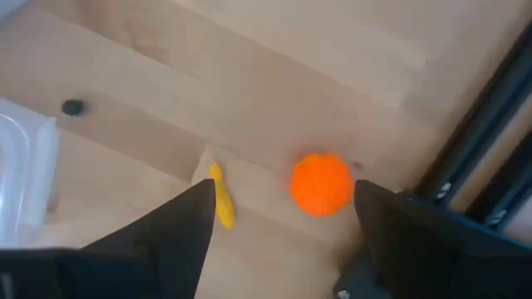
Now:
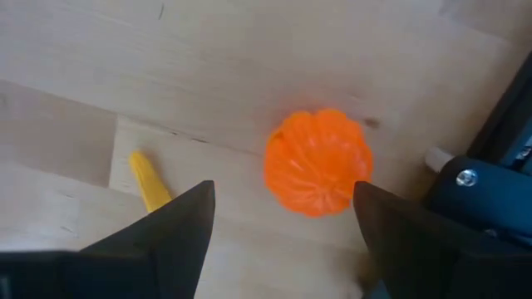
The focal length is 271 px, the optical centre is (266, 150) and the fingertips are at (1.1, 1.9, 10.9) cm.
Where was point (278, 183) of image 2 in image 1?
[297, 194]
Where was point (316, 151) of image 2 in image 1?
[321, 178]
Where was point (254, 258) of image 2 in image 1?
[271, 244]
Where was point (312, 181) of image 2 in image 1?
[318, 195]
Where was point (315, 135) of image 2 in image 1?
[322, 169]
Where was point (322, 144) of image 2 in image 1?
[326, 174]
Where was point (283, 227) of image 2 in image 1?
[293, 225]
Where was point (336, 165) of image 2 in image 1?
[332, 187]
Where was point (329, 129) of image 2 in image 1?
[331, 166]
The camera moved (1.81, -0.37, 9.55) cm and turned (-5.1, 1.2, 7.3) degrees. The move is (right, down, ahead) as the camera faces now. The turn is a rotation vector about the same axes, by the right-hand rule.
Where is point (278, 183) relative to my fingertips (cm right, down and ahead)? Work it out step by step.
Match in image 1: (297, 194)
Lens distortion: small
Corrected for the turn = (297, 194) rotated by (5.1, -1.2, -7.3) degrees = (295, 166)
Disparity in x = 295 - 278 = 17 px
Pixels from centre = 295 - 266 = 29 px
Depth = (focal length * move right - pixels from centre * move ahead) / disparity = (271 * 1.81 - 29 * 9.55) / 17 = (490.51 - 276.95) / 17 = 213.56 / 17 = 12.6 cm
Right of the camera = (x - centre x) * depth / focal length = (278 - 266) * 12.6 / 271 = 0.6 cm
Down from the camera = (y - centre y) * depth / focal length = (183 - 150) * 12.6 / 271 = 1.5 cm
From the fingertips = (right, down, depth) - fingertips = (0.6, 1.5, 12.6) - (1.1, 1.9, 10.9) = (-0.5, -0.4, 1.7) cm
Is that point where the fingertips would close? no
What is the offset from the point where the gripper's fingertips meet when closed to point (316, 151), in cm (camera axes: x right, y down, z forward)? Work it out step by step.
Match in image 1: (321, 178)
Lens distortion: small
Corrected for the turn = (321, 178) rotated by (5.1, -1.2, -7.3) degrees = (316, 147)
Disparity in y = 147 - 151 = -4 px, too small to triangulate
Depth ~ 11.9 cm
Right of the camera = (x - centre x) * depth / focal length = (316 - 266) * 11.9 / 271 = 2.2 cm
Down from the camera = (y - centre y) * depth / focal length = (151 - 150) * 11.9 / 271 = 0.0 cm
From the fingertips = (right, down, depth) - fingertips = (2.2, 0.0, 11.9) - (1.1, 1.9, 10.9) = (1.1, -1.9, 1.0) cm
Is that point where the fingertips would close? no
